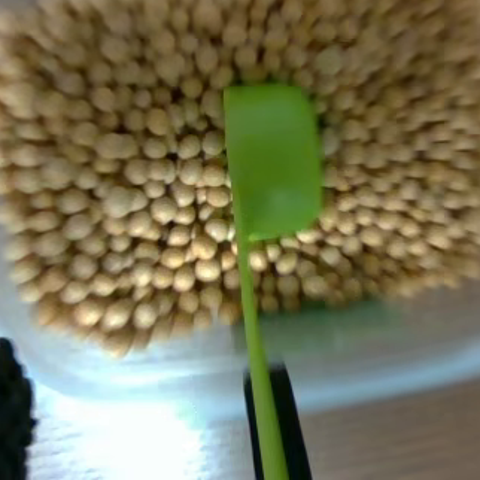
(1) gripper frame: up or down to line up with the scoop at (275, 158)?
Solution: You'd move up.
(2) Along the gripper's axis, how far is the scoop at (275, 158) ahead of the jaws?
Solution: Around 2.0 in to go.
